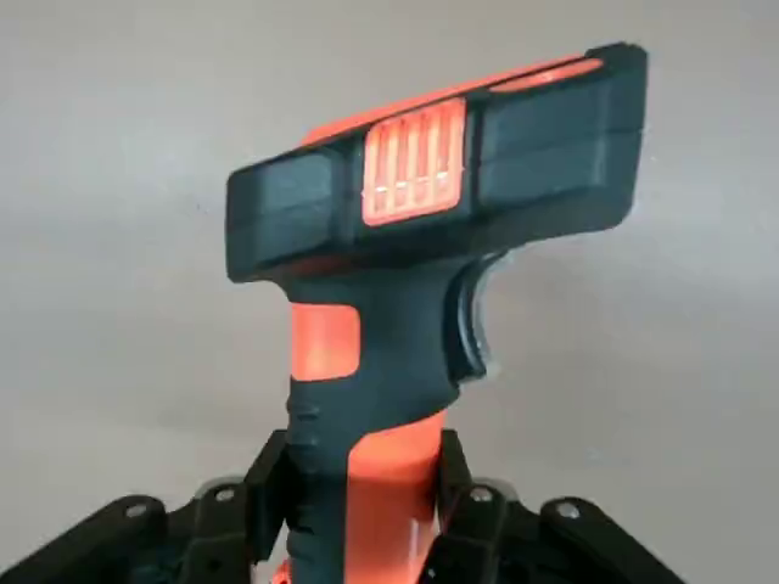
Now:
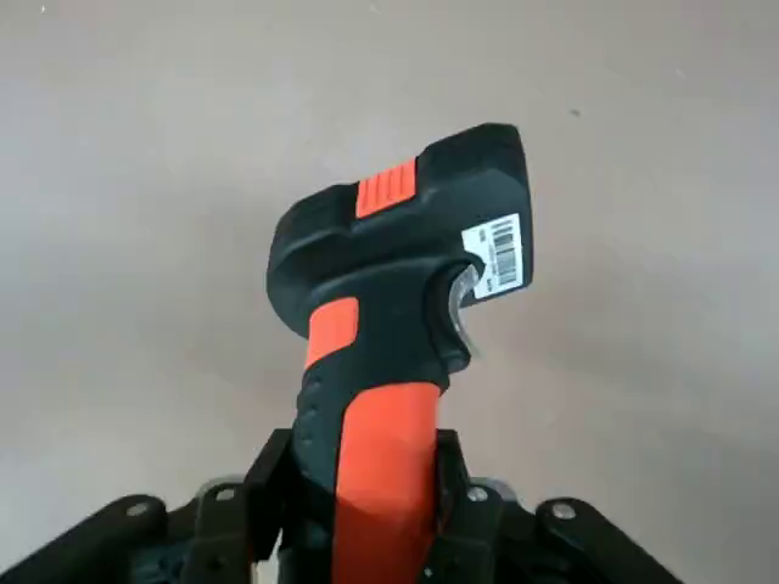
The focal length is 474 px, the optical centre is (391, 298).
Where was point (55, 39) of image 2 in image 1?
out of view
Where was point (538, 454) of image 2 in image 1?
[581, 476]
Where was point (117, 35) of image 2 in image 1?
[47, 130]
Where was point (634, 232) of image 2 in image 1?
[634, 278]
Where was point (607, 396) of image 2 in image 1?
[630, 414]
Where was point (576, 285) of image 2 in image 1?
[594, 329]
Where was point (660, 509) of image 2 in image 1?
[679, 492]
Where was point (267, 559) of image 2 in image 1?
on the gripper
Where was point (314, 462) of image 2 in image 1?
moved
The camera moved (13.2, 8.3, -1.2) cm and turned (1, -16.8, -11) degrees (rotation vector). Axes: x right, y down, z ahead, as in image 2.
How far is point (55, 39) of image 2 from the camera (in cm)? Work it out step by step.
In image 1: out of view, so can't triangulate
Estimated depth ≈ 45.4 cm
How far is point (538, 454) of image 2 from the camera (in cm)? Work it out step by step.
In image 1: (581, 476)
Lens distortion: small
Without the rotation = (581, 476) rotated by (-1, 16.8, 11) degrees = (722, 572)
Parallax in x = 722 - 538 = 184 px
Pixels from centre = 722 - 391 = 331 px
Depth = (focal length * move right - pixels from centre * move ahead) / parallax = (474 * 13.2 - 331 * (-1.2)) / 184 = (6256.8 - (-397.2)) / 184 = 6654 / 184 = 36.2 cm
